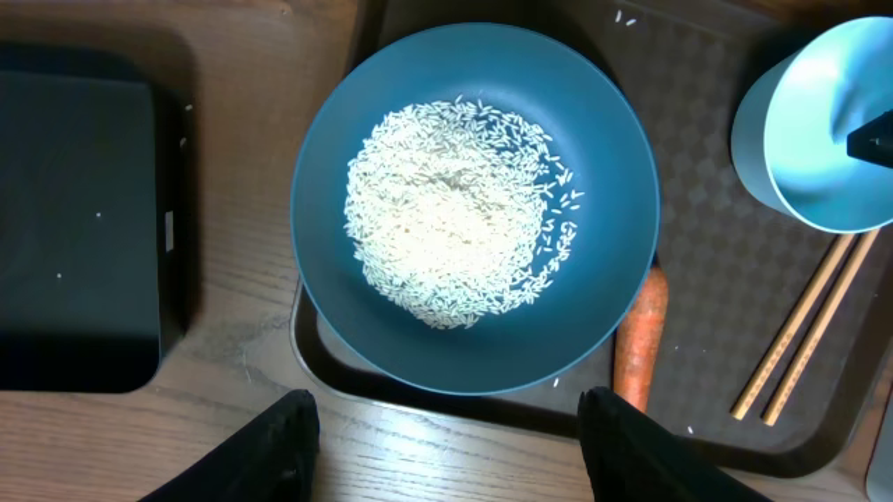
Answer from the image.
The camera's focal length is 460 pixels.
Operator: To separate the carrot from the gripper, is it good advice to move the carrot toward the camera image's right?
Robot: Yes
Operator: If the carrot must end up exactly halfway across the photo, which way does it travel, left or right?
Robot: Left
